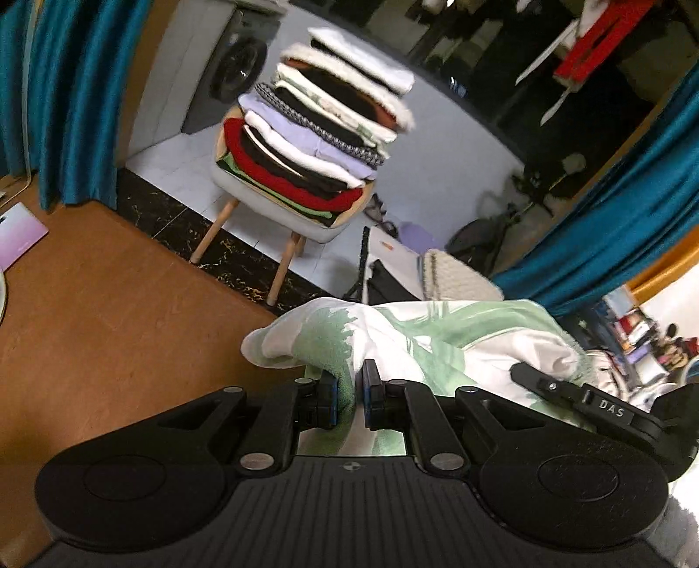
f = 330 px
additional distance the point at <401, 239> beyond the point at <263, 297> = 0.9 metres
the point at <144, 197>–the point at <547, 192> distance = 2.3 metres
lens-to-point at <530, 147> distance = 2.0 metres
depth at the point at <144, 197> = 1.2 metres
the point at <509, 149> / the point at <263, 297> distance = 2.0 metres
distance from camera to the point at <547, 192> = 1.8 metres
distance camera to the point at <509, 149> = 2.0 metres
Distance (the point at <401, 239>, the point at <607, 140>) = 1.8 metres
